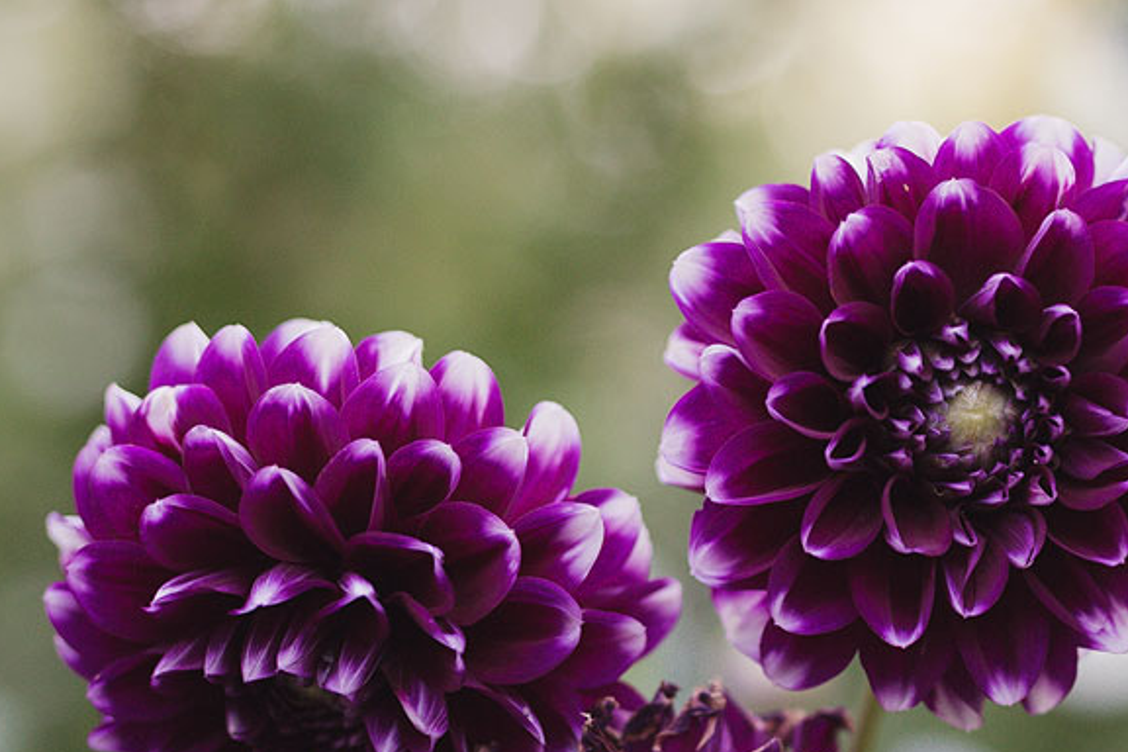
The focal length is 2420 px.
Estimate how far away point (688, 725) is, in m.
0.313
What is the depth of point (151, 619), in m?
0.312
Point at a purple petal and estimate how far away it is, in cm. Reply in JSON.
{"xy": [968, 234], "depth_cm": 30.1}
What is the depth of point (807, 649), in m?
0.315
